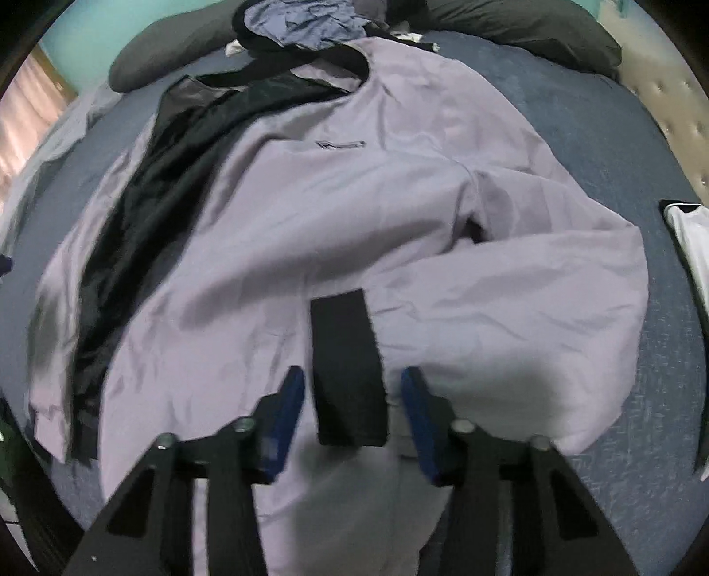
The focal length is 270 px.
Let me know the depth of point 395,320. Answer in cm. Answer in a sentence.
Looking through the camera, point 395,320 is about 15.0 cm away.
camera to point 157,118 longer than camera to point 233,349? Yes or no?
yes
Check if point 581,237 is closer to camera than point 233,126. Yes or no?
yes
